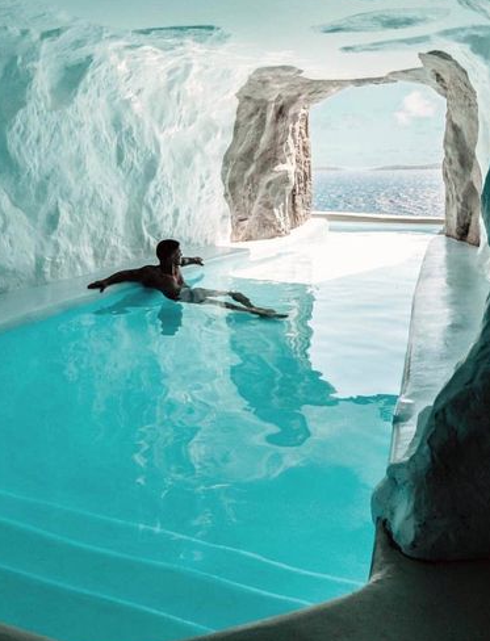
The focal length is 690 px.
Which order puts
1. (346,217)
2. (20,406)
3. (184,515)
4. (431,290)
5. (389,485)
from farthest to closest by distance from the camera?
(346,217) → (431,290) → (20,406) → (184,515) → (389,485)

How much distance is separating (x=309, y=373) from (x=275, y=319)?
163 cm

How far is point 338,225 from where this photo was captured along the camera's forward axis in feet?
53.0

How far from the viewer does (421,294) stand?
616cm

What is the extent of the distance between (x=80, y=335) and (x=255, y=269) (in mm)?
3987

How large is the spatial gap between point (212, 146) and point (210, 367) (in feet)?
20.4

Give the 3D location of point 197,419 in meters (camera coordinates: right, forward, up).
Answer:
(-0.26, 3.78, -0.54)

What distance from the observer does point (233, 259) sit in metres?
9.61

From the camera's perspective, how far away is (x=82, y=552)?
240cm

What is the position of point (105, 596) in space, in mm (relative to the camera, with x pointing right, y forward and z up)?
(-430, 2140, -854)

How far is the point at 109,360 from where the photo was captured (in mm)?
5039

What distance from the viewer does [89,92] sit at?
24.1ft

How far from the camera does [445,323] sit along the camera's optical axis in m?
4.82

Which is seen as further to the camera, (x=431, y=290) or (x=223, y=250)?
(x=223, y=250)

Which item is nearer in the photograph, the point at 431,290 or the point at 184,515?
the point at 184,515

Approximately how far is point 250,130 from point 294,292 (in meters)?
4.56

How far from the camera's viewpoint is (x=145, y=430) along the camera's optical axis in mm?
3635

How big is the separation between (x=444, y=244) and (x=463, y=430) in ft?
26.9

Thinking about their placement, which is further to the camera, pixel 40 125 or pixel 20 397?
pixel 40 125

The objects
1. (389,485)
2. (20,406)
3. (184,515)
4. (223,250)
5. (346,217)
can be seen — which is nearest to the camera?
(389,485)

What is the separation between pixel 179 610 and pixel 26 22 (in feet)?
16.8

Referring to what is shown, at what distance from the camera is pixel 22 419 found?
3789mm

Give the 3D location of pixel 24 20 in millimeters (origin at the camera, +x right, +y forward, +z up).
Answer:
(-1798, 5579, 2446)
